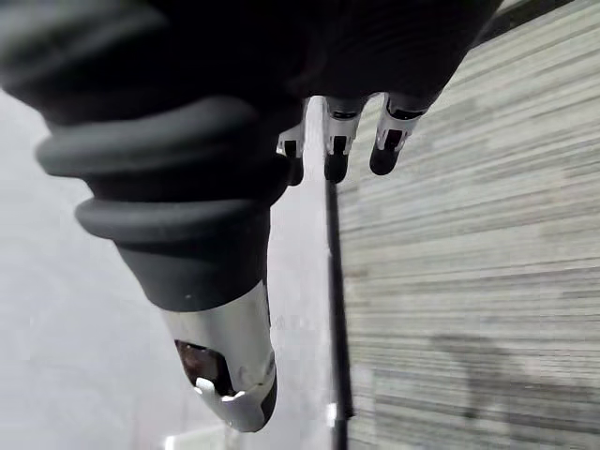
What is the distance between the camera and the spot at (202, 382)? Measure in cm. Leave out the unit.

7.4

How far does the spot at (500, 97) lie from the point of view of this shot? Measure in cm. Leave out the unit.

63.2

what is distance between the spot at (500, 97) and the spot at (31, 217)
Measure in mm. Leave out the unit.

866

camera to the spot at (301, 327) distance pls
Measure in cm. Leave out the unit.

63.6

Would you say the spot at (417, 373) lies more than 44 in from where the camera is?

no

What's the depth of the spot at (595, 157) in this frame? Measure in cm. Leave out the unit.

50.0

